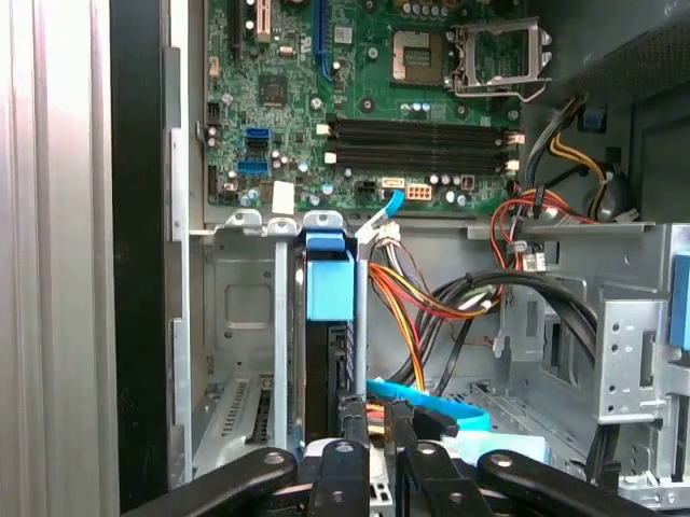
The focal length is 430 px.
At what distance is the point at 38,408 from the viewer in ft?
1.077

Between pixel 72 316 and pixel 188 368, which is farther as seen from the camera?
pixel 72 316

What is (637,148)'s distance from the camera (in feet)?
1.178

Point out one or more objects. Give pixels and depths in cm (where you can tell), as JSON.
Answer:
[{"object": "disk", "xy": [323, 362], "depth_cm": 19.8}, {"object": "light blue flat cable", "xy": [431, 401]}]

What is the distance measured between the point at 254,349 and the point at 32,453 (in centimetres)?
19.0

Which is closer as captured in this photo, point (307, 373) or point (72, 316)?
point (307, 373)

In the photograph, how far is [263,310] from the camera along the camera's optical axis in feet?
1.129

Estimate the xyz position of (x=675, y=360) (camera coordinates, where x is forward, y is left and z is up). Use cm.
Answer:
(21.0, -16.5, -4.8)

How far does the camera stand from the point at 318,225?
188mm

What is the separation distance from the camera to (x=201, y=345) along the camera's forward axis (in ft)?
1.047

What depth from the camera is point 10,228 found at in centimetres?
31.7

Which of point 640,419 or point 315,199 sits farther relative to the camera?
point 315,199

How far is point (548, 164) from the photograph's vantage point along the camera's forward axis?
359mm

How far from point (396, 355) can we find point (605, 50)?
0.260m

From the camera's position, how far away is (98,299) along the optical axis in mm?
329

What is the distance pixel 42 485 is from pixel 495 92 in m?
0.472

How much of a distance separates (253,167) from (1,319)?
225 mm

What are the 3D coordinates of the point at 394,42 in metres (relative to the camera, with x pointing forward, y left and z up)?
(0.327, -0.038, 0.171)
